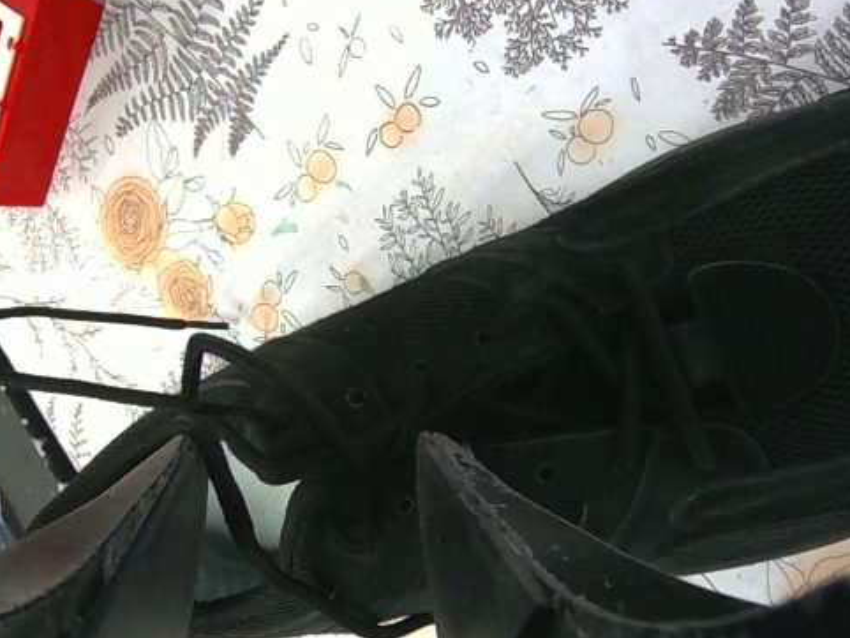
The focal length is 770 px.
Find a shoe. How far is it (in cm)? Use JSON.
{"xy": [734, 362], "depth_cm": 14.6}
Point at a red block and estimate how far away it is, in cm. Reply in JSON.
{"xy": [18, 14], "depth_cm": 30.4}
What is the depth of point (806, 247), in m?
0.140
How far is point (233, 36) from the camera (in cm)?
28.7
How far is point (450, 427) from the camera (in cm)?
16.2
